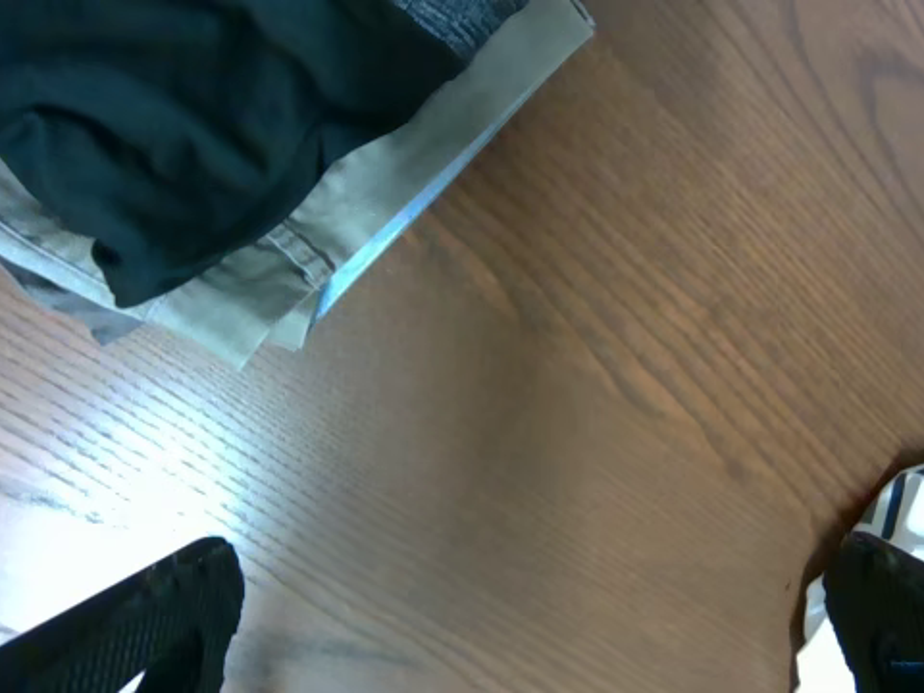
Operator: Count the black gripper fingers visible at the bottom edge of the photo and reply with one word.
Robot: Two
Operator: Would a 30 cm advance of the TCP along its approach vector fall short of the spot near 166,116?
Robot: no
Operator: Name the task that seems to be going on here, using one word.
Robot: Folding
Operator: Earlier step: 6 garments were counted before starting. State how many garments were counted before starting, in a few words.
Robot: 6 garments
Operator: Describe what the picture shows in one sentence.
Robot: A wooden surface seen from above with a pile of dark and grey fabric at the upper left, a partly visible white item at the lower right, and black gripper fingers at the bottom corners.
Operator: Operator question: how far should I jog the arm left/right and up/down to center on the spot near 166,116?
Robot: 11.8 cm to the left, 5.1 cm up
